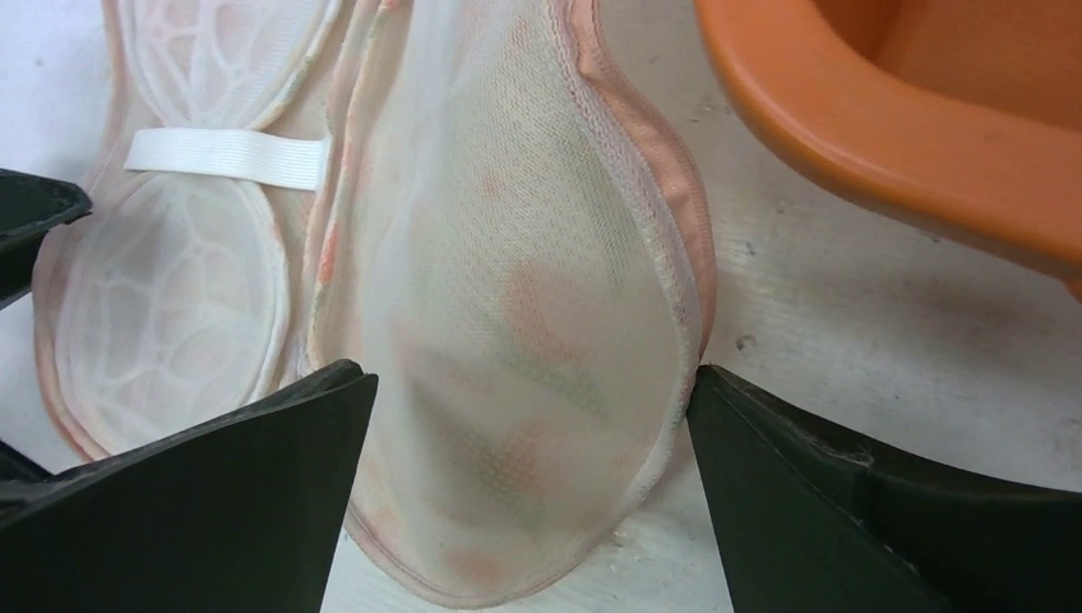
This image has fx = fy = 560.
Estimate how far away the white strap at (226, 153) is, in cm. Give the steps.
Actual size ≈ 2.4 cm
Endpoints: (224, 176), (229, 129)
Size in the image = √((229 - 224)² + (176 - 129)²) = 47 px
Depth = focal length · actual size / size in the image = 560 · 2.4 / 47 = 28.6 cm
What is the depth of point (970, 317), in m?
0.156
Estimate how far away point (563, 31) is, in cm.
11.8
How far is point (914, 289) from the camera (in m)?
0.162
